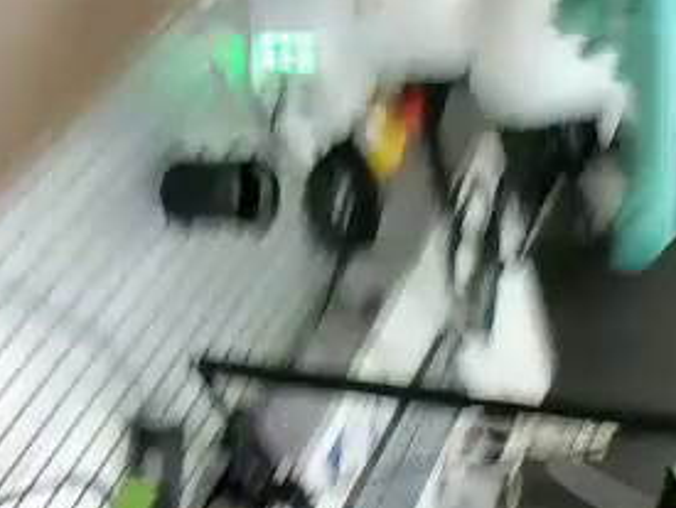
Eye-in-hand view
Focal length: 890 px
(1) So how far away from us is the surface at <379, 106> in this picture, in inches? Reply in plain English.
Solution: The surface at <379, 106> is at a depth of 45.3 inches.
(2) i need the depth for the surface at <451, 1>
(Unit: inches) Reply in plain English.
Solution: The surface at <451, 1> has a depth from the camera of 35.3 inches.
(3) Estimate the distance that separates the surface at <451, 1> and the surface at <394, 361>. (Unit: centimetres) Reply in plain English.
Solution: The straight-line distance between the surface at <451, 1> and the surface at <394, 361> is 49.9 centimetres.
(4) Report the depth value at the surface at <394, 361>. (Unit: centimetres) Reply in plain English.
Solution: The z-distance from the camera to the surface at <394, 361> is 117.7 centimetres.
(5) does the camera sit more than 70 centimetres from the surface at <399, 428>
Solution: yes
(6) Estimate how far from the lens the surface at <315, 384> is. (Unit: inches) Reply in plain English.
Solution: The surface at <315, 384> lies at roughly 30.4 inches from the camera.
